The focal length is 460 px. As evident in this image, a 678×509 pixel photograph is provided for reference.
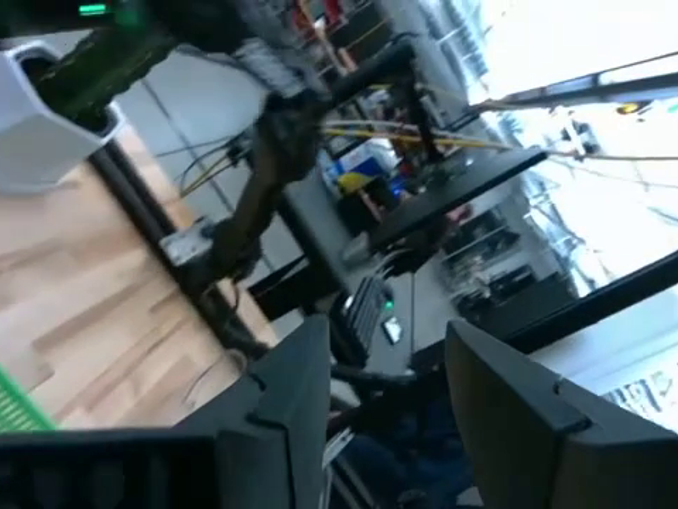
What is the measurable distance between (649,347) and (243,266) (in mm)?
3507

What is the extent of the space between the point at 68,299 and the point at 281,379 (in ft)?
2.018

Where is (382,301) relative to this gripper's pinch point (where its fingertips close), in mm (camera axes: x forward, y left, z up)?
(1311, -121, -127)

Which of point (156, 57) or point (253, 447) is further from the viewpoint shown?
point (156, 57)

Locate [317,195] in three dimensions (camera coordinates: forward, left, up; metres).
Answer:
(1.228, 0.057, 0.156)

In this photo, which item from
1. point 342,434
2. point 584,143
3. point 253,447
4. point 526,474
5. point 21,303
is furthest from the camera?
point 584,143

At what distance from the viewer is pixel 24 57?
0.550 metres

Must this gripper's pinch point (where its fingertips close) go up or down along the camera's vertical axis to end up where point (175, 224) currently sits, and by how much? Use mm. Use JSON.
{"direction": "up", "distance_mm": 74}

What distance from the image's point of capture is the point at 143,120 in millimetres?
2583

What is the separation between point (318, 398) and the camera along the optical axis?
0.082 m

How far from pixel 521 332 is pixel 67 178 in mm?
722

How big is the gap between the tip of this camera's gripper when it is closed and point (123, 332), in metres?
0.612

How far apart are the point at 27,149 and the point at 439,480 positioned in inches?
50.43

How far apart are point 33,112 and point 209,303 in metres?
0.382

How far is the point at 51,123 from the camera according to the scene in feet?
1.753

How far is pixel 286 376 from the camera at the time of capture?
7.5 centimetres

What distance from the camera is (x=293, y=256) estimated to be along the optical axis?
46.55 inches

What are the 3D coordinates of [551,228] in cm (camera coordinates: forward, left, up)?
(416.6, -197.0, 24.1)

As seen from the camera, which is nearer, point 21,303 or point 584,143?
point 21,303

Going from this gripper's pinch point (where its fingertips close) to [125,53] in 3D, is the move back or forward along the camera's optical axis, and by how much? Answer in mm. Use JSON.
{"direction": "forward", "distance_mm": 414}

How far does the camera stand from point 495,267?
436.0cm

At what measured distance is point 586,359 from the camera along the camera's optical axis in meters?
3.365

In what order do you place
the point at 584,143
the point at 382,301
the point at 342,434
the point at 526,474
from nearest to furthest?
the point at 526,474 < the point at 342,434 < the point at 382,301 < the point at 584,143

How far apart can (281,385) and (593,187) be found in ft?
14.453

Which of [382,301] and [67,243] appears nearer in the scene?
[67,243]

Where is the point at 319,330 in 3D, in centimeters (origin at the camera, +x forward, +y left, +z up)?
(9.8, 0.4, -1.6)

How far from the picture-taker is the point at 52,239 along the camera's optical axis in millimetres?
618
